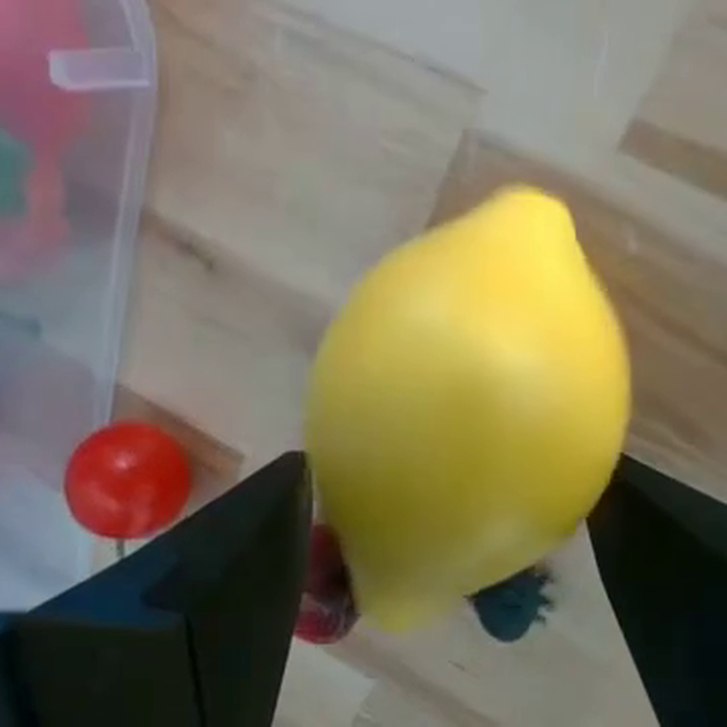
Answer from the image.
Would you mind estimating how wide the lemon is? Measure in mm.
I'd say 50 millimeters.
